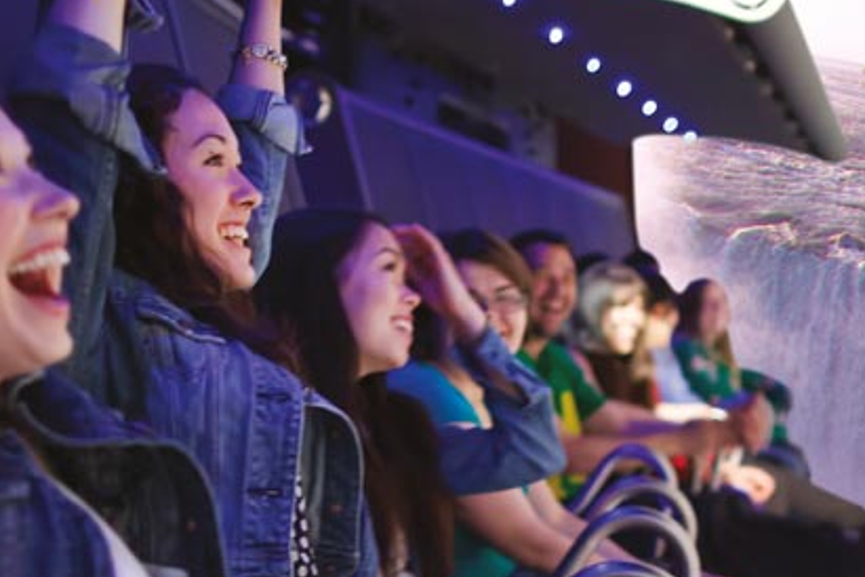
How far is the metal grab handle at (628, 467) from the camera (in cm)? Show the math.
Edge pixels: (570, 504), (678, 481)
Actual span: about 23.2 cm
Span in the image = sqrt((678 - 570)^2 + (504 - 481)^2) = 110 px
Focal length: about 1590 px
Depth = focal length * actual span / span in the image = 1590 * 23.2 / 110 = 335.3 cm
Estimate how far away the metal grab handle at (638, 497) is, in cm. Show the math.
Edge pixels: (587, 510), (697, 531)
Actual span: about 19.3 cm
Span in the image = sqrt((697 - 587)^2 + (531 - 510)^2) = 112 px
Depth = focal length * actual span / span in the image = 1590 * 19.3 / 112 = 274.0 cm
